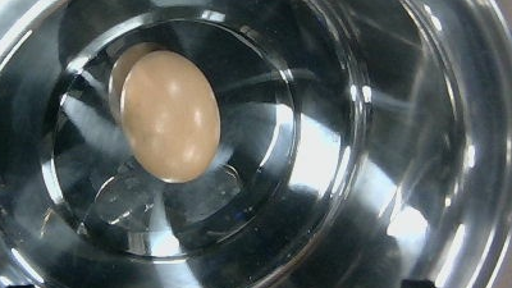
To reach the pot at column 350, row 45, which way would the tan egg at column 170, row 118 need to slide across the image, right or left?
right

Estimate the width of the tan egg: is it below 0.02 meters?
no

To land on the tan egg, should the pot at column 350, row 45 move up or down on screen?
down

